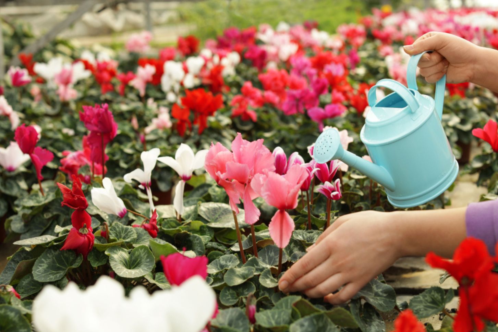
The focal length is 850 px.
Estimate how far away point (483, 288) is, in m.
0.869
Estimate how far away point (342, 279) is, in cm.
103.1
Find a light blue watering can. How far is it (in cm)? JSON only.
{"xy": [400, 143], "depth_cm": 115.5}
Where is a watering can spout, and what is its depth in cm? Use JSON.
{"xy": [352, 160], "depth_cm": 113.3}
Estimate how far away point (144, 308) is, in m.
0.824
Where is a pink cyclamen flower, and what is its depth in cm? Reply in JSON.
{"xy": [240, 172], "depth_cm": 108.6}
